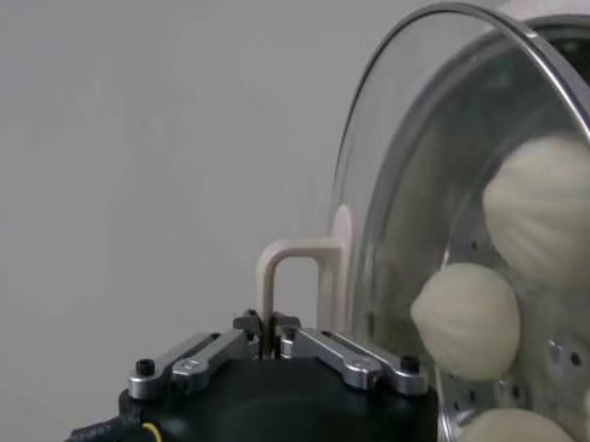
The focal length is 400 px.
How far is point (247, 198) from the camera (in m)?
0.521
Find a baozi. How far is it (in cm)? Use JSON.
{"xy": [465, 307], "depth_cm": 25.5}
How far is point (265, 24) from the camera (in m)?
0.507
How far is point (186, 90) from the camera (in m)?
0.512
